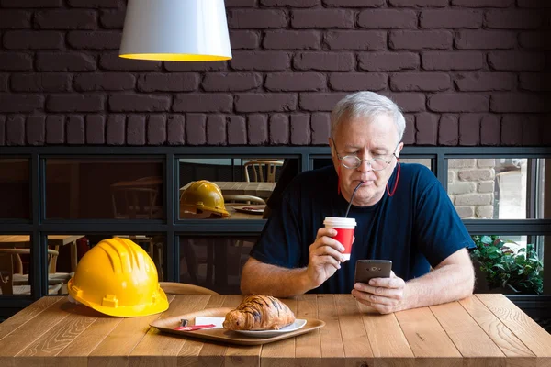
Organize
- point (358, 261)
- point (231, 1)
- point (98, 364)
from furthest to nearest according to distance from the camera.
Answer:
point (231, 1)
point (358, 261)
point (98, 364)

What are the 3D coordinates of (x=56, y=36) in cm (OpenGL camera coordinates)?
(-96, 64, -345)

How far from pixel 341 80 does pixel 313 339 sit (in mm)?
1612

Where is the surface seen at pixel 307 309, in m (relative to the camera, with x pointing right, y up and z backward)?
(0.10, -0.38, -2.39)

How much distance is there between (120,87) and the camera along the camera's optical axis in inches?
135

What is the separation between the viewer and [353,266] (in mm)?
2766

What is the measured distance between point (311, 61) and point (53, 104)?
3.75 ft

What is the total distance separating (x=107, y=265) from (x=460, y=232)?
1.18m

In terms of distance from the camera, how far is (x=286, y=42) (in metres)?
3.42

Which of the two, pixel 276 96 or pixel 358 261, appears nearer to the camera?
pixel 358 261

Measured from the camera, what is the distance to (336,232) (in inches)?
88.1

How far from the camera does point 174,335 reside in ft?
6.95

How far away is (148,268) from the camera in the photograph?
2.46 m

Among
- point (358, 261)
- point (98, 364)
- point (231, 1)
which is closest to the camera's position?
point (98, 364)

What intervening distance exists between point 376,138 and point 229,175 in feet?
3.59

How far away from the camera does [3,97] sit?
3.46 m

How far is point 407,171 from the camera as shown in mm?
2834

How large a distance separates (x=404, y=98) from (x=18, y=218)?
181 cm

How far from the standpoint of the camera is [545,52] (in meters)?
3.43

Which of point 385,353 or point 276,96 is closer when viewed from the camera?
point 385,353

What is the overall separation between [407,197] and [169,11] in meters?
1.07

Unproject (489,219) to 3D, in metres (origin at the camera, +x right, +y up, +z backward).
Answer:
(0.96, -0.16, -3.55)

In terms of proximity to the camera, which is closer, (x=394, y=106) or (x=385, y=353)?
(x=385, y=353)
